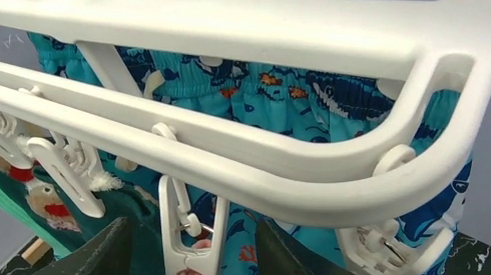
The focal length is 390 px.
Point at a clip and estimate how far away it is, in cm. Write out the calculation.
Position in the image: (180, 257)
Opposite edges: (162, 245), (222, 252)
Size in pixels = sqrt((222 - 162)^2 + (252 - 245)^2) = 60 px
True size ≈ 2.2 cm
Distance from the camera = focal length * true size / size in pixels = 390 * 2.2 / 60 = 14.3 cm
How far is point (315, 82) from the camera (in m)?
0.22
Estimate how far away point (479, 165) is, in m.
0.45
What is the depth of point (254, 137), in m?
0.11
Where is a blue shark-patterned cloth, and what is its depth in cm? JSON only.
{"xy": [308, 105], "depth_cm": 24.6}
